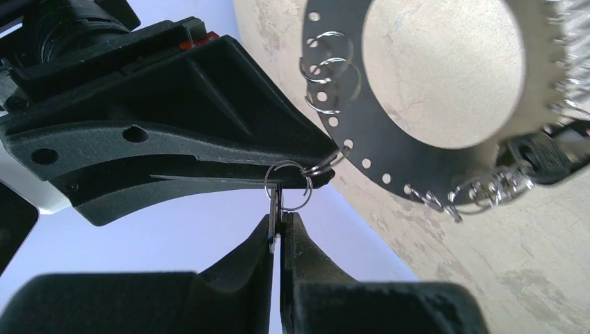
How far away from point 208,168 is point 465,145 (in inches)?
12.19

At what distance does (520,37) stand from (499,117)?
77 mm

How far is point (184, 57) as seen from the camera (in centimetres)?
13.2

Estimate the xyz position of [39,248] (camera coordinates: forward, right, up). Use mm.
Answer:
(701, -618, -188)

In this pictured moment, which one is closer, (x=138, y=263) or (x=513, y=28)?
(x=513, y=28)

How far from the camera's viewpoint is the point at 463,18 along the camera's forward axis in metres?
0.266

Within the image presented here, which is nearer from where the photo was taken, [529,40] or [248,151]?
[248,151]

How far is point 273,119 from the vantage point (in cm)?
13.1

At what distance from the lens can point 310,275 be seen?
79mm

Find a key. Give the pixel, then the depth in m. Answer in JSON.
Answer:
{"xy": [275, 209], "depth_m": 0.134}

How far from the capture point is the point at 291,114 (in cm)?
13.3

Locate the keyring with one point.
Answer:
(309, 184)

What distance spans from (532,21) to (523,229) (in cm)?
22.4

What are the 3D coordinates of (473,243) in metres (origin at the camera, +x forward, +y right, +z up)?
(0.419, 0.246, -0.104)

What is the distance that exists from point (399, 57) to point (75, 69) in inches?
12.74

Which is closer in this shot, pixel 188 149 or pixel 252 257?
pixel 252 257

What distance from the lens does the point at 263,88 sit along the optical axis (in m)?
0.138

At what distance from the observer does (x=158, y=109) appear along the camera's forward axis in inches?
5.12

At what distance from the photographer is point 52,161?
0.115 m
